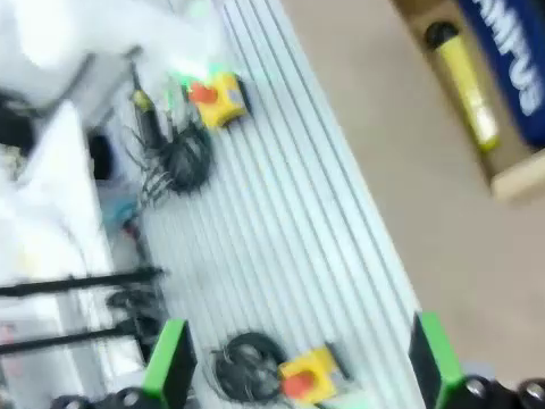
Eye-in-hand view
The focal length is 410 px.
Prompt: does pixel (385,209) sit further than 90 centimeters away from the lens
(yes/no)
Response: No

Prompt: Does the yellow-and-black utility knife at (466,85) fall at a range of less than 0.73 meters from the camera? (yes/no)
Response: Yes

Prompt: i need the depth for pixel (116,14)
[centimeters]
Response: That's 59.8 centimeters.

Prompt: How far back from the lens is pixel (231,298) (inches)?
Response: Approximately 30.5 inches.

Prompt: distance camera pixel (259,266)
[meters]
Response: 0.730 meters, roughly.

